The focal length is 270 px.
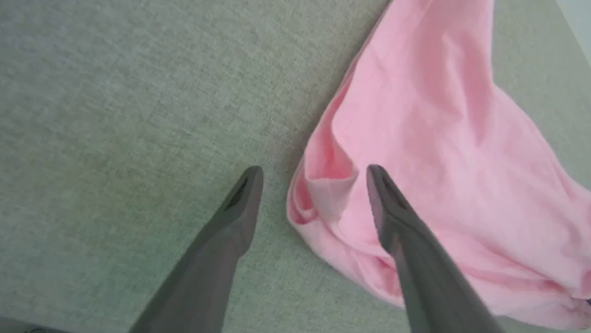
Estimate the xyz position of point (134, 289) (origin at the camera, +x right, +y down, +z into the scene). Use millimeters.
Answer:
(-67, 51, 113)

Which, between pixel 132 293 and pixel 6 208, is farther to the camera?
pixel 132 293

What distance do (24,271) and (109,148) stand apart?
5.3 cm

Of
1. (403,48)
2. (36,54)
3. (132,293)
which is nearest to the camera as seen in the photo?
(36,54)

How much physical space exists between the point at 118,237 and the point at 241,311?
66 millimetres

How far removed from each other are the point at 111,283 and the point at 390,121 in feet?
0.501

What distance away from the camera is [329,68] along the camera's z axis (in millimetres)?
133

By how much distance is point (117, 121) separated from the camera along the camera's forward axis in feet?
0.331

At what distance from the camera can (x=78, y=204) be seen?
0.100 metres

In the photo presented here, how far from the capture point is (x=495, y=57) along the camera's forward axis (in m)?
0.197

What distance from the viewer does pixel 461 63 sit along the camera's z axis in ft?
0.519

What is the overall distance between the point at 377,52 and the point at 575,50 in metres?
0.353

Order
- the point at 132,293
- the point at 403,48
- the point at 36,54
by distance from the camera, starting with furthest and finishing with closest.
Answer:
the point at 403,48
the point at 132,293
the point at 36,54

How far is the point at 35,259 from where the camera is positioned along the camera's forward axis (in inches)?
3.83

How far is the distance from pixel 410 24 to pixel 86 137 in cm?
17.4

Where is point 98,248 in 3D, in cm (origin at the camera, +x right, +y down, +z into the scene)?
(-7.7, 3.2, 10.5)

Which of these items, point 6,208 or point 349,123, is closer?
point 6,208

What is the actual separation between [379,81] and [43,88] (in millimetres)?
147

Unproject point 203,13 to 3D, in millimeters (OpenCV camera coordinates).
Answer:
(-38, -63, 108)

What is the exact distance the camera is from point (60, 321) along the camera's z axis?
10.1 centimetres

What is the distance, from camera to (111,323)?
0.110 meters

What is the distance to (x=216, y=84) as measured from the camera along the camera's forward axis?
0.371 feet

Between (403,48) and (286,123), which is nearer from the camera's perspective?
(286,123)
